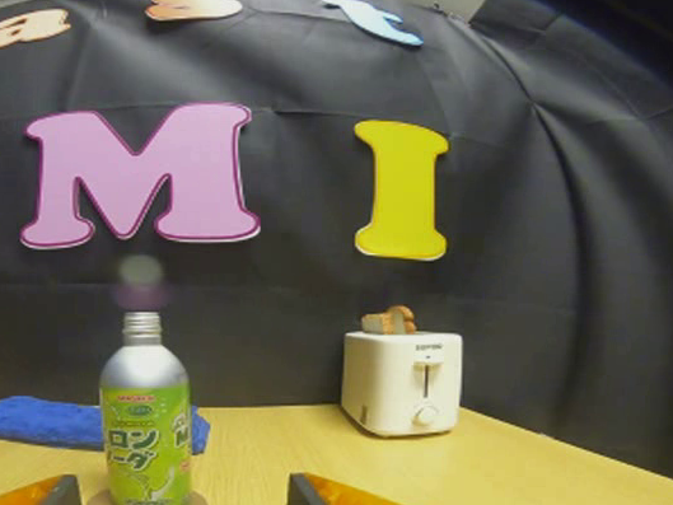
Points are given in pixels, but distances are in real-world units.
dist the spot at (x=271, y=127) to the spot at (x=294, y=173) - 93 millimeters
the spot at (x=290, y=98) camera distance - 639 millimeters
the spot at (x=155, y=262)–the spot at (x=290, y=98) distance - 380 millimeters
